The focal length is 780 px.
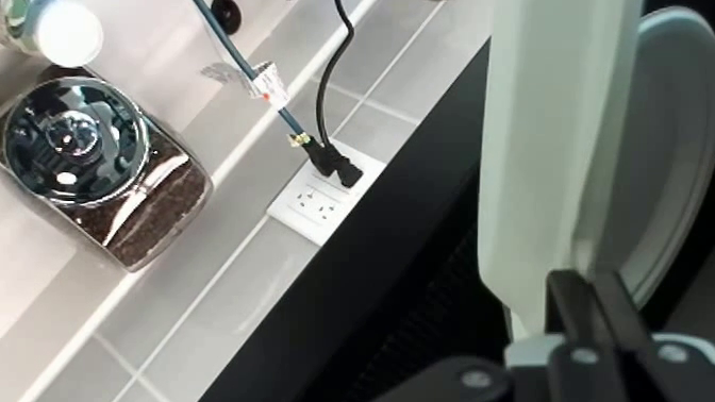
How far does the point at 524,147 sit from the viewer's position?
167mm

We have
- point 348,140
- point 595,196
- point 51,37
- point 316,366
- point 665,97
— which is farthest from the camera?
point 348,140

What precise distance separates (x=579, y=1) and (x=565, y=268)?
0.055 metres

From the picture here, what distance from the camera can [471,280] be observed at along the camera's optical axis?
0.391m

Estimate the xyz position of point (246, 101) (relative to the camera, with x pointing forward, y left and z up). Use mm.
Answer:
(1033, 140, 127)

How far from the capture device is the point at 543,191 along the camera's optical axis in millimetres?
166

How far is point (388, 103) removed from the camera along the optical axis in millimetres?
922

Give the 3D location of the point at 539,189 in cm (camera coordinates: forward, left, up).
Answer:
(16.7, -4.0, 0.2)

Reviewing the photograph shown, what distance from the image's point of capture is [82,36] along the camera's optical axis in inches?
31.83

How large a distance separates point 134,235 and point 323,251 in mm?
505

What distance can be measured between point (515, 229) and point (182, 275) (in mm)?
795

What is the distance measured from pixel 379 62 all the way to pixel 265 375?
26.02 inches

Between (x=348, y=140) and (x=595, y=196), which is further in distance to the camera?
(x=348, y=140)

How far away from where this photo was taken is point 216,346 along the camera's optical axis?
85.7 cm

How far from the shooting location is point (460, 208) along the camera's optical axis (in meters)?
0.367

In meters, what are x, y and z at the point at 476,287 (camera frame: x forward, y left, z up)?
(0.397, -0.061, -0.045)

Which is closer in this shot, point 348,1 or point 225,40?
point 225,40

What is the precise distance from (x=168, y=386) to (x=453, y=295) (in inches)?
21.78

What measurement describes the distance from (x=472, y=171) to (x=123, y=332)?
660 mm

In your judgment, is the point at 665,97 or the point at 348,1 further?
the point at 348,1

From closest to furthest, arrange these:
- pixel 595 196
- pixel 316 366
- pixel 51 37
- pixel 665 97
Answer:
pixel 595 196 < pixel 316 366 < pixel 665 97 < pixel 51 37

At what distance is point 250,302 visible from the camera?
868 mm

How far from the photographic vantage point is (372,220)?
14.91 inches
